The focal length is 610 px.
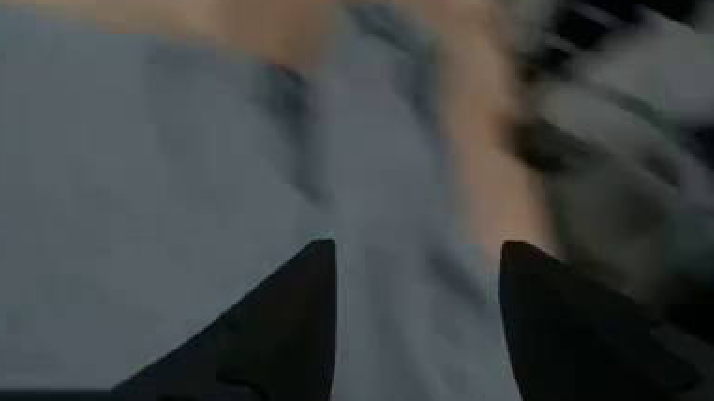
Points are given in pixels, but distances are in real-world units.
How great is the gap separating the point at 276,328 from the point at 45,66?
199 mm

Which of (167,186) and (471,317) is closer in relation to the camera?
(167,186)

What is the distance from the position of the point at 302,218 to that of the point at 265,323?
0.192 metres

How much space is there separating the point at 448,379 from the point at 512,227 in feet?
0.332

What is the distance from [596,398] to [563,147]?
1.089 ft

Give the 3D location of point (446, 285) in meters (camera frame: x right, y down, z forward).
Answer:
(0.044, 0.041, 0.299)

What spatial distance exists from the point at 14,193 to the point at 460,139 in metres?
0.225

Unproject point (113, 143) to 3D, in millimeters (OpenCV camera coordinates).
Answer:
(-92, -22, 230)

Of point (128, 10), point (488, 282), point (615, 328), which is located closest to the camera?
point (615, 328)

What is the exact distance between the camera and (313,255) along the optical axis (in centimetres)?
9.8

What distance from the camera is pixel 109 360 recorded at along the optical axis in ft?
0.662

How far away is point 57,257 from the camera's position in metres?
0.203

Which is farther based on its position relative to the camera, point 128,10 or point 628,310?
point 128,10

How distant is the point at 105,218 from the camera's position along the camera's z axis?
0.218m

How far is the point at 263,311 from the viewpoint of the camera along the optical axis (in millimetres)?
77

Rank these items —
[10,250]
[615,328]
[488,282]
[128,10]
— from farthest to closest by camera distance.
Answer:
[488,282]
[128,10]
[10,250]
[615,328]

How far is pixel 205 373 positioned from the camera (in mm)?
62

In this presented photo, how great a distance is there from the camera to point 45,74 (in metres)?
0.225

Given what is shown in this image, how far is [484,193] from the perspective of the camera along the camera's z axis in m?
0.338

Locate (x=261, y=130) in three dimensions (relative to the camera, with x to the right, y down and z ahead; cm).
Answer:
(-4.2, -3.2, 27.0)

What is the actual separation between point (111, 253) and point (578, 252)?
0.875 ft

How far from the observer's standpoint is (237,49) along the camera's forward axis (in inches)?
10.93
